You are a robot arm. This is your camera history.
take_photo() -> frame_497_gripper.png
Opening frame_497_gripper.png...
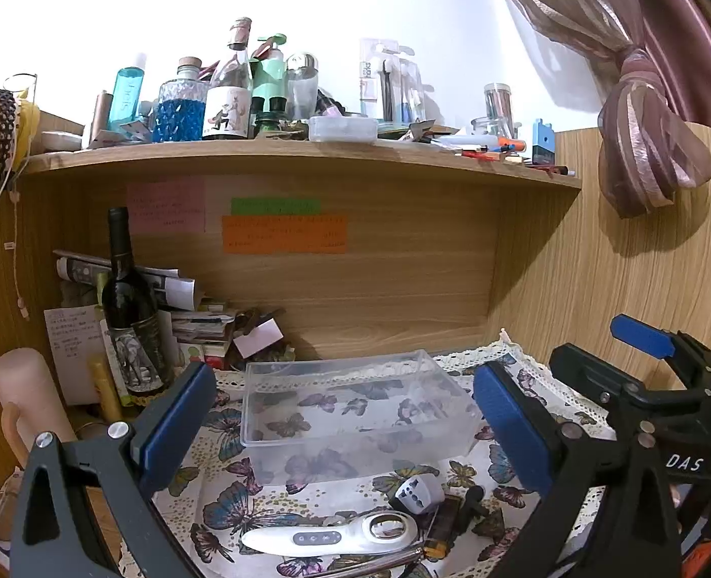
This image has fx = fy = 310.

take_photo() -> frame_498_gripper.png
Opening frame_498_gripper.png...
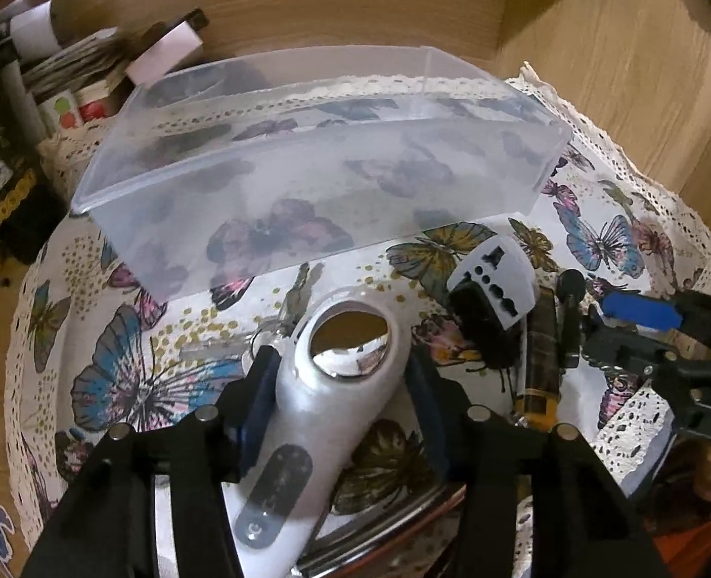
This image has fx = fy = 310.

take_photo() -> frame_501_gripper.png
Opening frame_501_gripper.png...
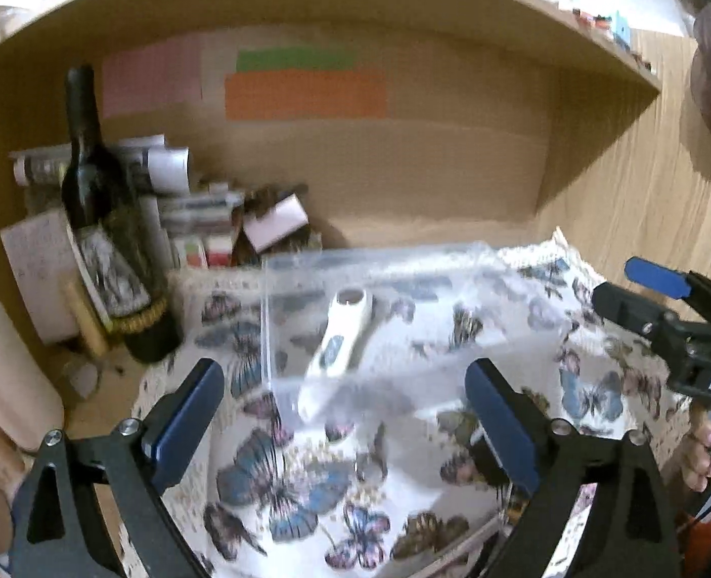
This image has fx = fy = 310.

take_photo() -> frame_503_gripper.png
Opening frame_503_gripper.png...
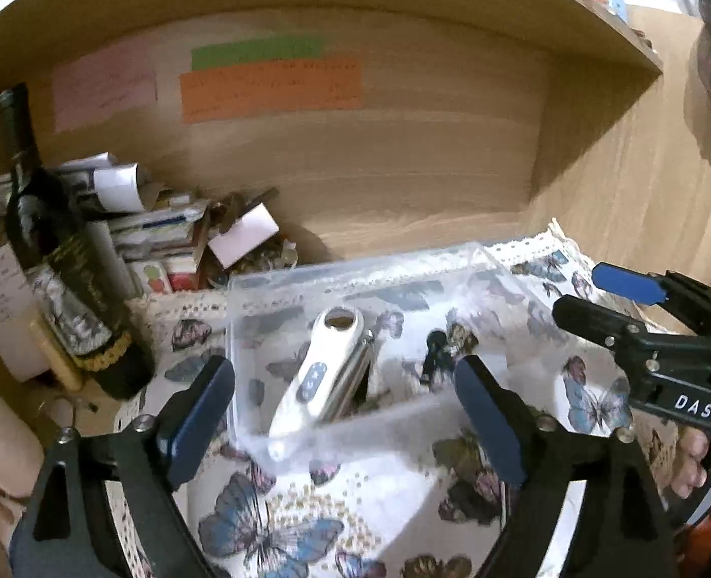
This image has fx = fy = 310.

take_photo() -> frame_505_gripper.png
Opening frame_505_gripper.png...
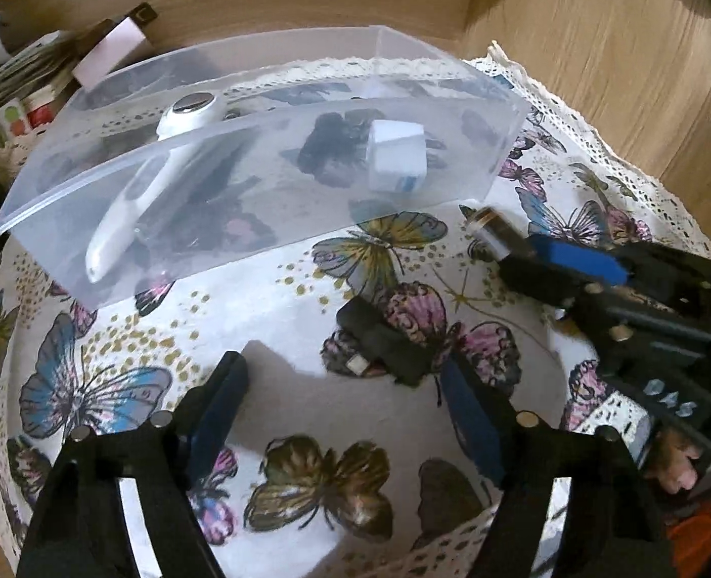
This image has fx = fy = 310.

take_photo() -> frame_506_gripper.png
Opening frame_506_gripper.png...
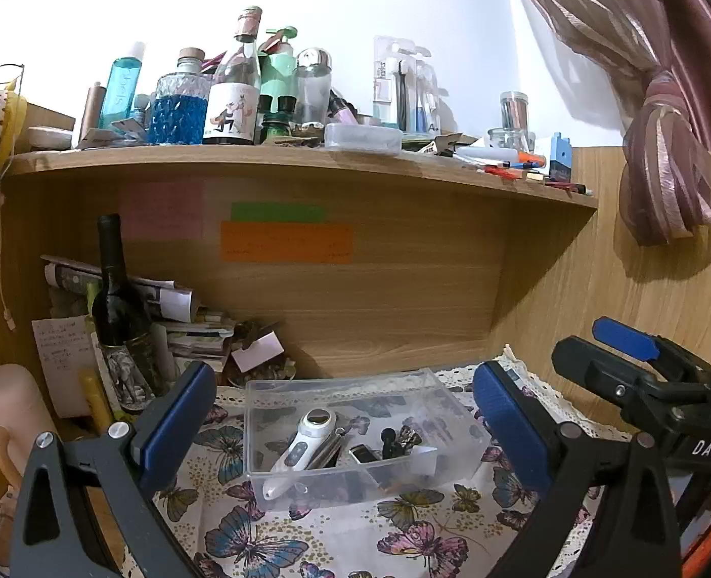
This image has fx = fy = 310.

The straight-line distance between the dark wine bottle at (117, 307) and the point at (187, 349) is 11 cm.
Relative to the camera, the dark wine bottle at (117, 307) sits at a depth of 25 cm.
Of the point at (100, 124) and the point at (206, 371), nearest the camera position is the point at (206, 371).
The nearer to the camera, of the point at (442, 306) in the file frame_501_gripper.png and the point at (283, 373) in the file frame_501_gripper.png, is the point at (283, 373) in the file frame_501_gripper.png.
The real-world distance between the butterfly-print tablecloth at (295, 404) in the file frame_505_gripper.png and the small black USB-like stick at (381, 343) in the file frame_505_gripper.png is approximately 4 cm.
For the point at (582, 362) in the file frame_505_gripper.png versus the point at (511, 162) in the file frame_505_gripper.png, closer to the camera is the point at (582, 362) in the file frame_505_gripper.png.
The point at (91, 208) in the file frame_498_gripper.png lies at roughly 8 cm from the camera.
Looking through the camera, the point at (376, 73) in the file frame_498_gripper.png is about 23 cm away.
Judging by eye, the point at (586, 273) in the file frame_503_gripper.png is 37 cm from the camera.
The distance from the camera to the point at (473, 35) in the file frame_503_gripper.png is 29 cm.
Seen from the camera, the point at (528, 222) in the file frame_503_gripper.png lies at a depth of 49 cm.
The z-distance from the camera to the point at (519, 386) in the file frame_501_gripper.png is 27 cm.
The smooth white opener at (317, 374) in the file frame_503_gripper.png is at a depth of 24 cm.
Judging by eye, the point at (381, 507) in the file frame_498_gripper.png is 10 cm from the camera.
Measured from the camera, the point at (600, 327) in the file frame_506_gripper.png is 17 cm away.
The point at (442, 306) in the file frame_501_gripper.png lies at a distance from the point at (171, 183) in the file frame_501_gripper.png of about 33 cm.
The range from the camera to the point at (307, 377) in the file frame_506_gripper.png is 53 cm.
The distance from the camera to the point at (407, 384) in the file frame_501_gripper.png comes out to 21 cm.
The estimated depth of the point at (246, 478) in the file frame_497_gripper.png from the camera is 28 cm.
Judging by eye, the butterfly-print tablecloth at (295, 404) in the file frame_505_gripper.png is 11 cm from the camera.
